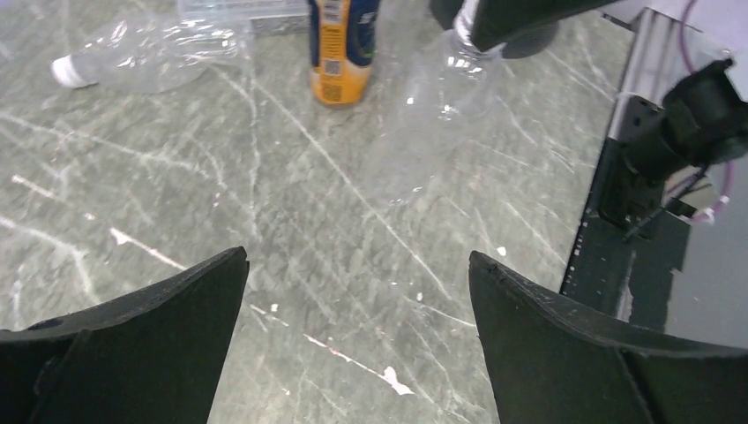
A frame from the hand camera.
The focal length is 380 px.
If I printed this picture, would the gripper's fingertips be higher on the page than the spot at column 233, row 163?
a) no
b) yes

a)

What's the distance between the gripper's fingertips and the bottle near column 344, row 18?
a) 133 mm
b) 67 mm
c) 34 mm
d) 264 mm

d)

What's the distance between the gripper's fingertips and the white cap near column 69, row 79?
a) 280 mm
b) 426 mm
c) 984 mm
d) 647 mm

b)

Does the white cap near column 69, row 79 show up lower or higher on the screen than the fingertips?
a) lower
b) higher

b)

